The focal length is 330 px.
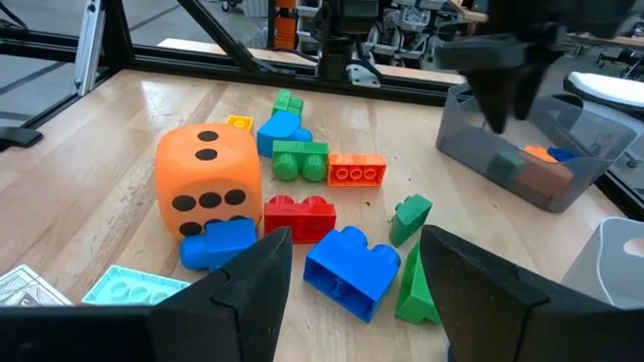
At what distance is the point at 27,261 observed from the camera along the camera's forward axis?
0.834ft

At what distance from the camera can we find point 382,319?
253 mm

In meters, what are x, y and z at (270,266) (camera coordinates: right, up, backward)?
(-0.013, -0.020, -0.078)

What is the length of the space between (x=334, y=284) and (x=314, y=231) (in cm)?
5.6

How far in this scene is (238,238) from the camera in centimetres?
25.8

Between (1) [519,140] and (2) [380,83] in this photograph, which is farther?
(2) [380,83]

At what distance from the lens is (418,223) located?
316mm

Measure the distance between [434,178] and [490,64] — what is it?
181 millimetres

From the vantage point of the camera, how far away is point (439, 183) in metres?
0.399

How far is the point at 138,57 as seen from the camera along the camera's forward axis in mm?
552

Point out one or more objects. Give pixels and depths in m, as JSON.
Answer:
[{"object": "orange die", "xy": [206, 178], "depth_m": 0.243}]

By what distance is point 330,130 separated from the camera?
0.471 meters

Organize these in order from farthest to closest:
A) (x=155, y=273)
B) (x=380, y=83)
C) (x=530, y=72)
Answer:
1. (x=380, y=83)
2. (x=530, y=72)
3. (x=155, y=273)

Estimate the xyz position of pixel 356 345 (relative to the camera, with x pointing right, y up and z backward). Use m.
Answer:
(0.024, -0.118, -0.235)

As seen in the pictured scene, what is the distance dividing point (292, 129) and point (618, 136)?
397 millimetres

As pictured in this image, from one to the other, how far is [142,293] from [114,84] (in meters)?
0.402

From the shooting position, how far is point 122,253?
10.63 inches

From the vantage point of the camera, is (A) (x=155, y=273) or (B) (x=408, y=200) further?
(B) (x=408, y=200)
